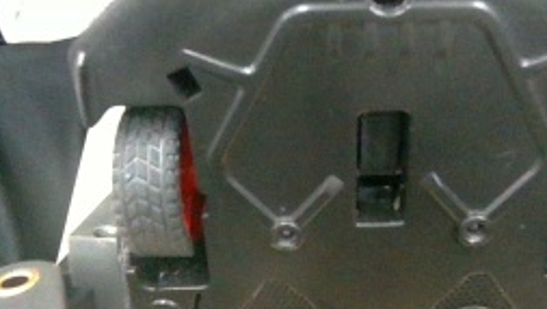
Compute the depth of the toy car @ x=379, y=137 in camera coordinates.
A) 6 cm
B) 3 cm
A)
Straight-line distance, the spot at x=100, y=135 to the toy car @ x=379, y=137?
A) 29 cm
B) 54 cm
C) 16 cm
C)
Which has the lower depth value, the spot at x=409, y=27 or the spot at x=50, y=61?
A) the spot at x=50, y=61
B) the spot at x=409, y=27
B)
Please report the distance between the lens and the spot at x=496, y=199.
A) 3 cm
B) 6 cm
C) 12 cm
B)
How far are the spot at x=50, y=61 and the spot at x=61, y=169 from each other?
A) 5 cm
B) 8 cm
B)
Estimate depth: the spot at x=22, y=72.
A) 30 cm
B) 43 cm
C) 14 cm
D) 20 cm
A)
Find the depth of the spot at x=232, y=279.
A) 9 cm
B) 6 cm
B)
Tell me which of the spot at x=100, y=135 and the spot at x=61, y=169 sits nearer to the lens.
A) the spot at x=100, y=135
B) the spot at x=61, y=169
A)
